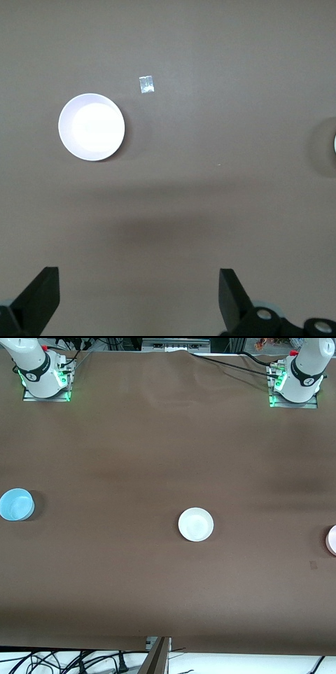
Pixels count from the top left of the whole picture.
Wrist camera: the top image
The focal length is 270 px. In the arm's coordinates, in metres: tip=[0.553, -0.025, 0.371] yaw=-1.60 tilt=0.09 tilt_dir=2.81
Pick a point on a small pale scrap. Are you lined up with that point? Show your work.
Small pale scrap: at (147, 84)
Spot straight below the gripper: (157, 168)
Gap right in the image ≈ -0.017 m
Gap up in the image ≈ 0.162 m
Image right, in the arm's axes = (cos(yaw), sin(yaw)) = (cos(-1.60), sin(-1.60)) = (-0.029, -1.000)
Image up, in the arm's axes = (-sin(yaw), cos(yaw)) = (1.000, -0.029)
Move = gap right × image right + gap up × image up = -0.017 × (-0.029, -1.000) + 0.162 × (1.000, -0.029) = (0.162, 0.012) m
Goal = tip + move = (0.553, -0.025) + (0.162, 0.012) = (0.715, -0.013) m
Length of the move = √(0.162² + 0.012²) = 0.162 m
Lined up (within 0.02 m)? 0.162 ≥ 0.02, so no
